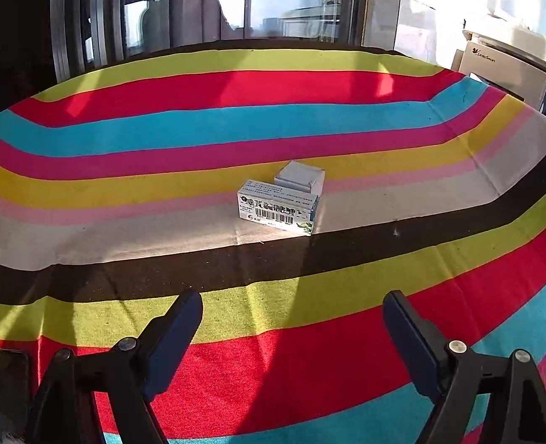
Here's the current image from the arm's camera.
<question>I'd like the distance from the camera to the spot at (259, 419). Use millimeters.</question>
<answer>122 millimeters</answer>
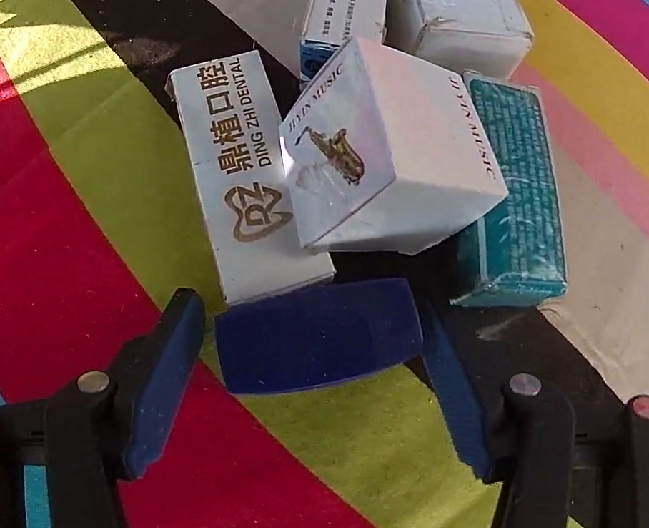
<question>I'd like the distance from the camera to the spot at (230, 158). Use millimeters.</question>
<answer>122 millimeters</answer>
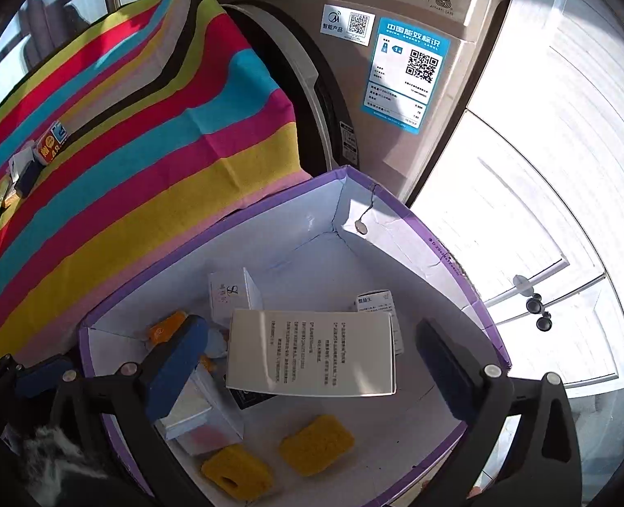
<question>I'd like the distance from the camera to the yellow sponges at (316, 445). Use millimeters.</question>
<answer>191 millimeters</answer>
